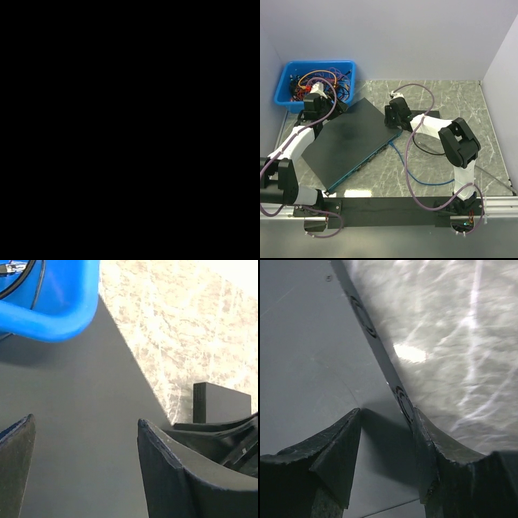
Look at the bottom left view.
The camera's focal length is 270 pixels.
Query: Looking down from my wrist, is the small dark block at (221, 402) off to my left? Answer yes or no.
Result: no
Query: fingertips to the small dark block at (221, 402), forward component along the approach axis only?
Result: 21.2 centimetres
